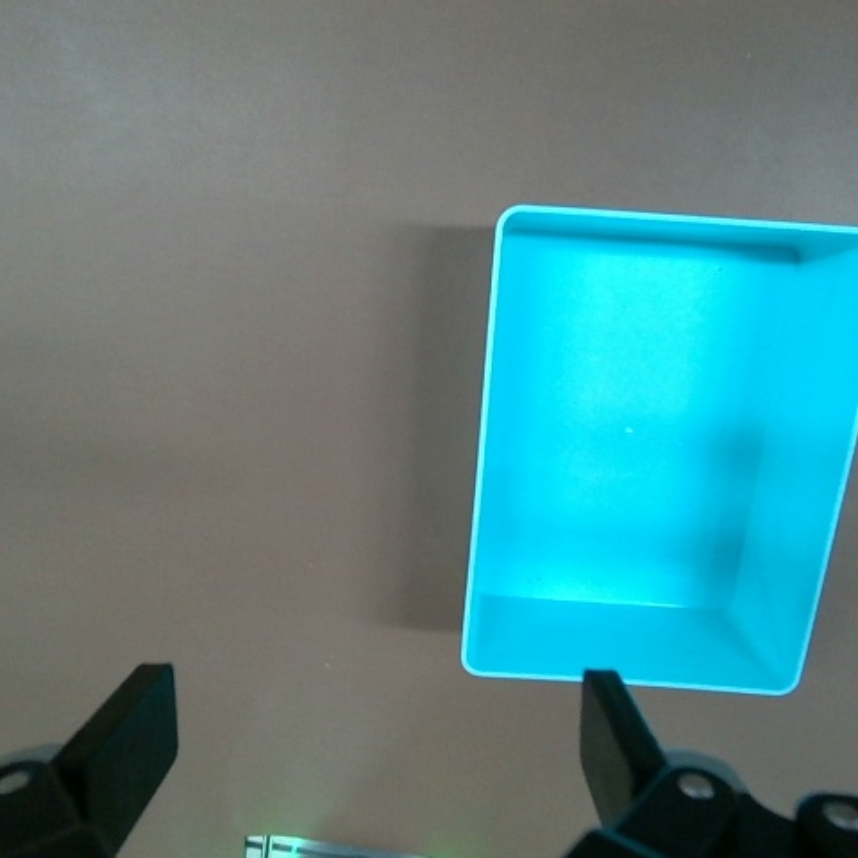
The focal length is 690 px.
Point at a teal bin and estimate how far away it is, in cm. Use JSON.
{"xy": [680, 361], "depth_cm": 52.8}
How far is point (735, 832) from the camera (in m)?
0.10
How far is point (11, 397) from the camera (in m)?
0.56
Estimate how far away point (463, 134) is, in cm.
49.3
